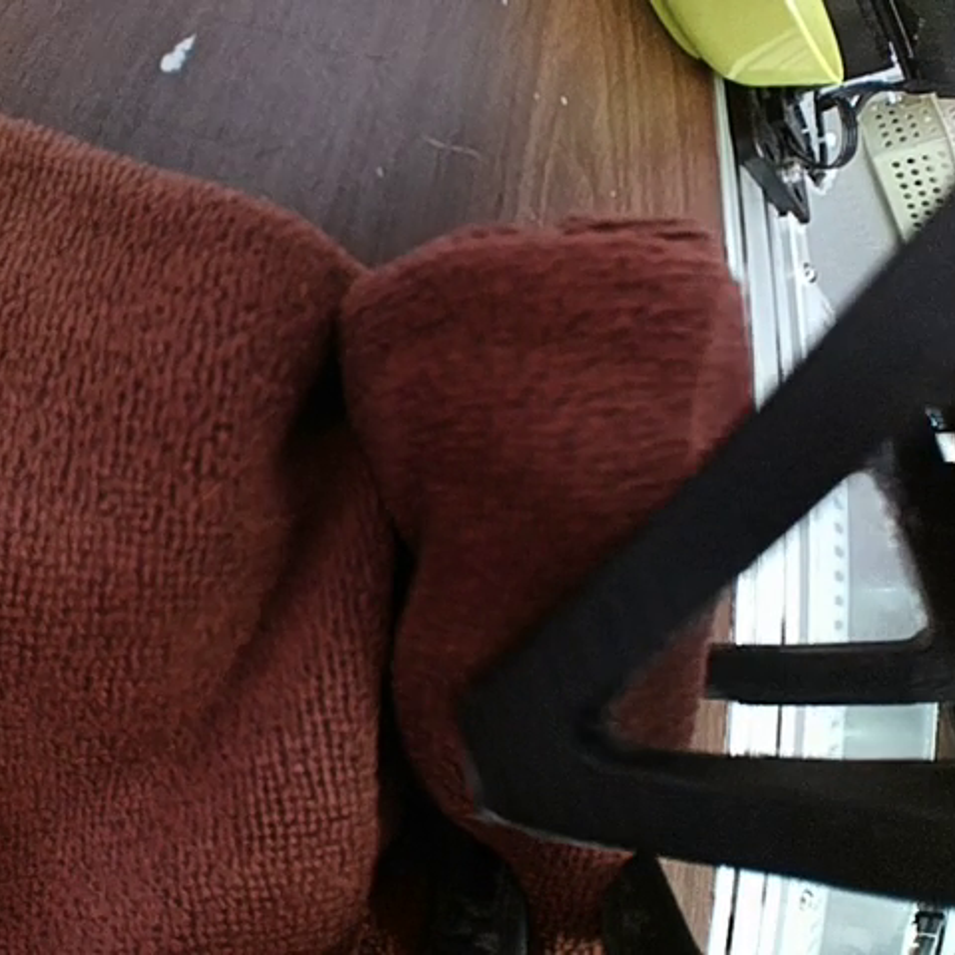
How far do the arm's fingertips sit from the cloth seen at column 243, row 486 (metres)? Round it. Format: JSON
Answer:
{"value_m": 0.07}
